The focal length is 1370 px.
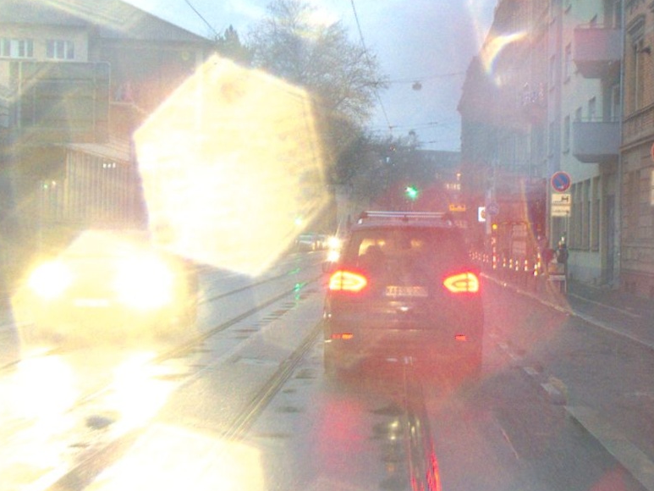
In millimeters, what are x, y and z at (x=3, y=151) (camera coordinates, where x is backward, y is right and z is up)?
(-46435, -10698, 2966)

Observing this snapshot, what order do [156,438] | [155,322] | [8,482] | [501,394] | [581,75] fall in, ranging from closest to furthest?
[8,482] < [156,438] < [501,394] < [581,75] < [155,322]

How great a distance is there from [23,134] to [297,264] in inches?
1330

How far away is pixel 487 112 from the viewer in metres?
18.1

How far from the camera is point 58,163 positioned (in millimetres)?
46915

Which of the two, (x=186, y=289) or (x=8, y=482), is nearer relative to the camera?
(x=8, y=482)

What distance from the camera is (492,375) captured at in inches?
577

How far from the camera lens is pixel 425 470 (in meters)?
14.6

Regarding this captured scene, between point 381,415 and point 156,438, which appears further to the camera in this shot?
point 381,415

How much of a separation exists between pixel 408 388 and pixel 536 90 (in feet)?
16.7

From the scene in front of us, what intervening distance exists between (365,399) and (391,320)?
103cm

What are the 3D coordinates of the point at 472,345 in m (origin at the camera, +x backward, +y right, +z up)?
(-14.69, 1.57, -1.03)

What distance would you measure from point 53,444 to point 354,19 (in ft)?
31.1

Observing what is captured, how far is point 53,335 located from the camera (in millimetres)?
20224

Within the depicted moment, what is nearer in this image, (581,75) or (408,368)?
(408,368)

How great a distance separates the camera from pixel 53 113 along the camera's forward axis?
154 ft

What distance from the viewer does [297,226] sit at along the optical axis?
14.8 m

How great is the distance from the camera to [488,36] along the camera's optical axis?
17985 mm

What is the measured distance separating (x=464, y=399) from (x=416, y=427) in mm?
588

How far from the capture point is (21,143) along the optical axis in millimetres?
46519

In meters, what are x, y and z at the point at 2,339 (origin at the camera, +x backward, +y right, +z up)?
(-20.08, -4.65, -1.28)

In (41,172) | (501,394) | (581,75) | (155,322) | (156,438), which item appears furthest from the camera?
(41,172)

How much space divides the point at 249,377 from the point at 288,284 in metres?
1.13
